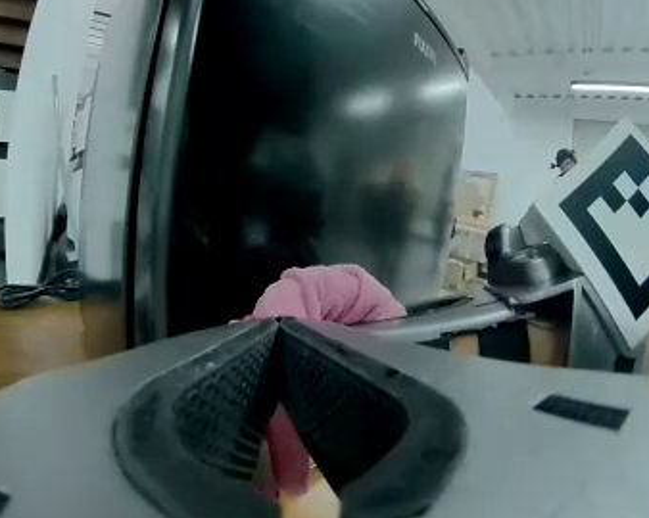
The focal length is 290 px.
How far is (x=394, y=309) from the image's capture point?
16.4 cm

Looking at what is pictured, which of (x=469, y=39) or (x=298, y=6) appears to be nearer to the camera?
(x=298, y=6)

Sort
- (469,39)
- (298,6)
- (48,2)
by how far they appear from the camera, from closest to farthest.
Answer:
(298,6) → (48,2) → (469,39)

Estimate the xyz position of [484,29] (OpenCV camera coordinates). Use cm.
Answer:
(195.6, -239.8, 246.4)

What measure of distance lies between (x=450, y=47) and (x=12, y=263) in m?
1.57

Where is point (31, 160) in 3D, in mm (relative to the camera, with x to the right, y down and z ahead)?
(-1112, -304, 724)

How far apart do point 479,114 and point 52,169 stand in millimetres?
5998

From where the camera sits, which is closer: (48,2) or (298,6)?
(298,6)

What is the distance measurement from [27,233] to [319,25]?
1364 mm

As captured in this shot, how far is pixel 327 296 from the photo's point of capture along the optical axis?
0.14 m

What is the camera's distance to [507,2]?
6.242ft

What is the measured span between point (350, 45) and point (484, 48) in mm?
4153

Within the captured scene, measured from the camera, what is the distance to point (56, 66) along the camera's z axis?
0.69 m

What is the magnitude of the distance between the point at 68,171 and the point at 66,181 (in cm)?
5.0

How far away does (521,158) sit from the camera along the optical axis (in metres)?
4.43

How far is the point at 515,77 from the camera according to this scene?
11.191ft

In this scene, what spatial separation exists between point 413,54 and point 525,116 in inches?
221.80

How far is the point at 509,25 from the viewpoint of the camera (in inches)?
89.74

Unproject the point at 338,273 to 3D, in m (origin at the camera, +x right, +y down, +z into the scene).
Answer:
(0.007, 0.007, 0.150)

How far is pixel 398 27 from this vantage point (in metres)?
0.19

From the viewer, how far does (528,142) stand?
4.28m

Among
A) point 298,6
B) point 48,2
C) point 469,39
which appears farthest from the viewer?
point 469,39
